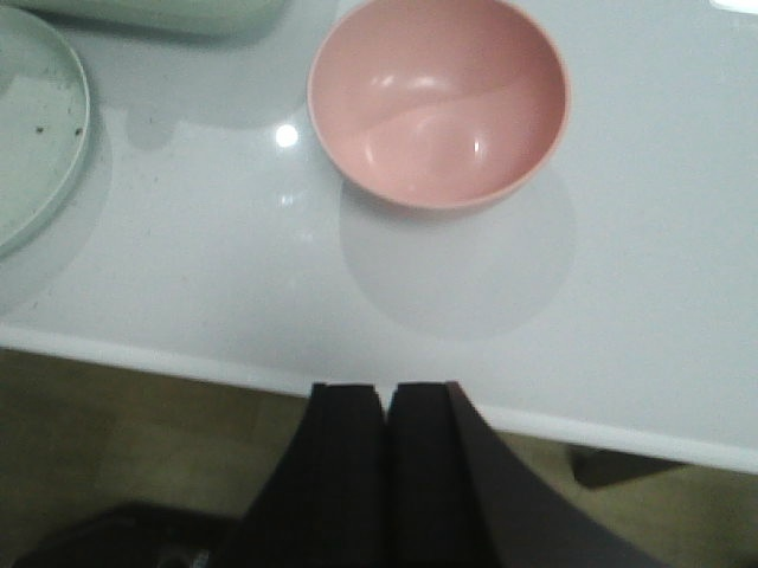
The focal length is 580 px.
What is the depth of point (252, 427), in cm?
106.2
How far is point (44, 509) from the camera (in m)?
1.02
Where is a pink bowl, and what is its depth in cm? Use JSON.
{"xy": [438, 97], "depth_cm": 36.0}
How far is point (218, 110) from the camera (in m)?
0.37
